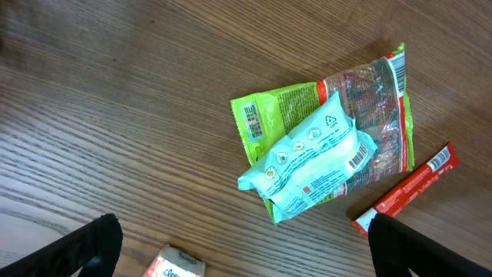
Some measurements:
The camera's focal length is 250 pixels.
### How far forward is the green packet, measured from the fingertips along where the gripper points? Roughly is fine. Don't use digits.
One hundred fifty-one millimetres

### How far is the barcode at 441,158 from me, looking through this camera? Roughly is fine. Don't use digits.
Two hundred ninety-four millimetres

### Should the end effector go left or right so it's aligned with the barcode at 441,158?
Right

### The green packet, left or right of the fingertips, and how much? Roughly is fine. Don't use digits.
Right: twenty-one millimetres

